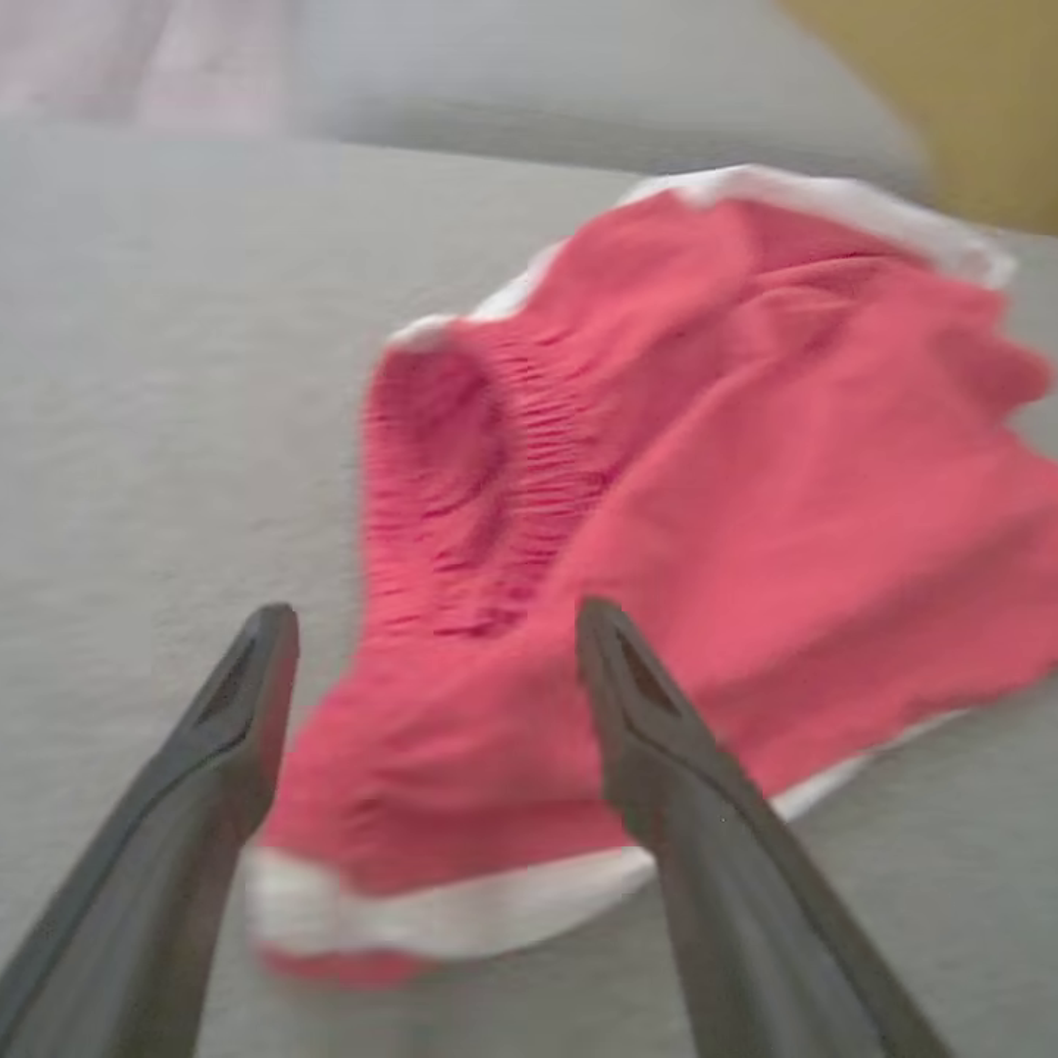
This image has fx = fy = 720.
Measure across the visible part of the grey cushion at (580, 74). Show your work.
True size ≈ 56.1 cm
Endpoints: (295, 49), (882, 102)
Apparent size = √((882 − 295)² + (102 − 49)²) = 589 px
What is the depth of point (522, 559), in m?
0.178
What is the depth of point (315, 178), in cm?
32.5
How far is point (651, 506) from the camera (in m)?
0.175
